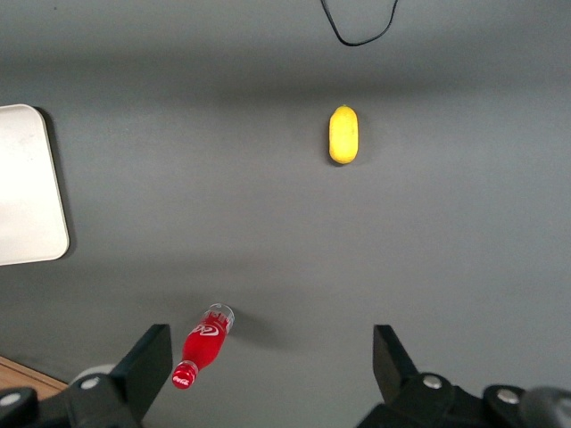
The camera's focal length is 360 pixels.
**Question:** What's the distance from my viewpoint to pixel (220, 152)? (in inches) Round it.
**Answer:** 22

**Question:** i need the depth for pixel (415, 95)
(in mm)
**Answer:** 547

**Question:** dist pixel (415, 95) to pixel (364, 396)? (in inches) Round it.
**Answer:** 20

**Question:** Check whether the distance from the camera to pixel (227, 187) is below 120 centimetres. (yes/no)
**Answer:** Yes.

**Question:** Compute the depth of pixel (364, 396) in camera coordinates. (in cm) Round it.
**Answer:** 63

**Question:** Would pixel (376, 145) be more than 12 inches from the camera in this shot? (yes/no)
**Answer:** Yes.

